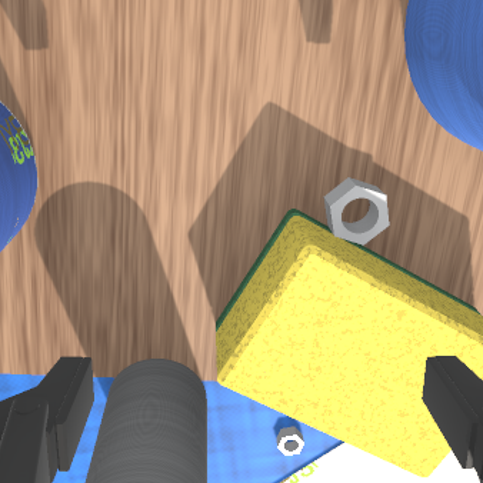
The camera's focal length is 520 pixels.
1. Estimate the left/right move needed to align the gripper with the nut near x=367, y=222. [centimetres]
right: 4.3
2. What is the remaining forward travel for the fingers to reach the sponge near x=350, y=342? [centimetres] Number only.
3.6
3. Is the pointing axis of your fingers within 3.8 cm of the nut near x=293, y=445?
No.
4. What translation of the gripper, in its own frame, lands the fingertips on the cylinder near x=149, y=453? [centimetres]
left: 3.1, down: 4.2, forward: 2.3
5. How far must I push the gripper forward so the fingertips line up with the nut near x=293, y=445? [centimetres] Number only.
7.3
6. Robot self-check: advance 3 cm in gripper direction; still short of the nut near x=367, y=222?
Yes.
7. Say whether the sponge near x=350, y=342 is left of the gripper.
No.
